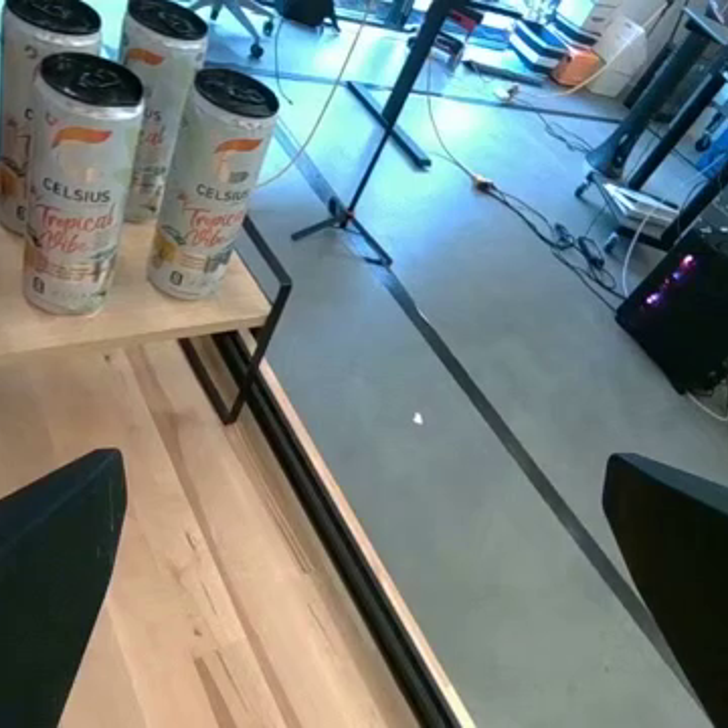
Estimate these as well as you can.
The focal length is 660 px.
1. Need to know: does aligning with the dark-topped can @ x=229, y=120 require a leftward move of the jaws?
Yes.
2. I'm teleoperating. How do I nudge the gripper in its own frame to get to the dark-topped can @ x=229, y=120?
Left 2.5 inches; up 2.2 inches; forward 12.6 inches.
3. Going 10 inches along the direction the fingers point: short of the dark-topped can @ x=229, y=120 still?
Yes.
